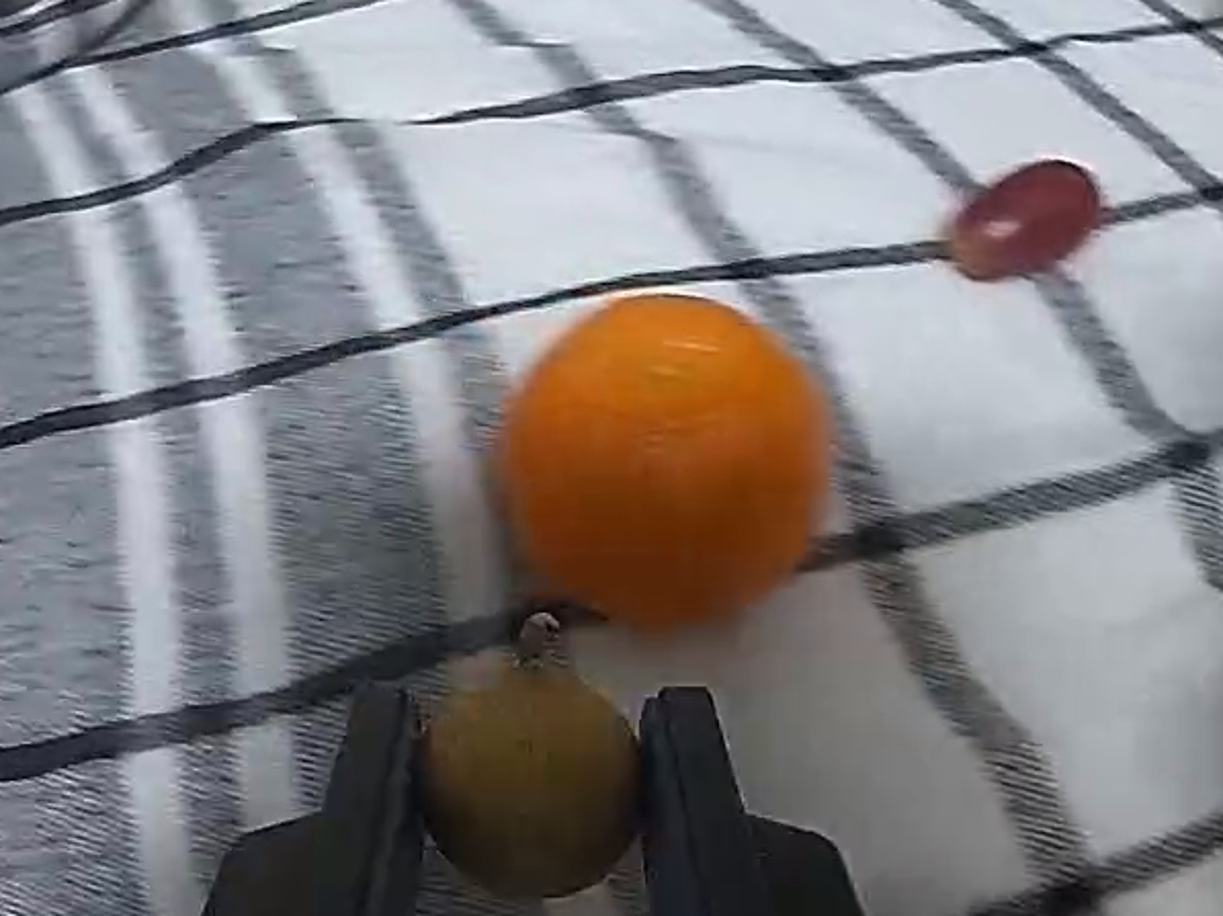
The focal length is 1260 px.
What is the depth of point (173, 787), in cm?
16.4
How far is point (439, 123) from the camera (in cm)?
26.0
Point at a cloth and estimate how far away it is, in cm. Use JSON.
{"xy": [48, 359], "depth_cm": 22.0}
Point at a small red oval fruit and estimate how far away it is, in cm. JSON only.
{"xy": [1037, 212], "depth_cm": 21.7}
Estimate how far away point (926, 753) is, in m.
0.16
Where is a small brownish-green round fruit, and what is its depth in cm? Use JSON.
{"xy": [525, 767], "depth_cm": 11.1}
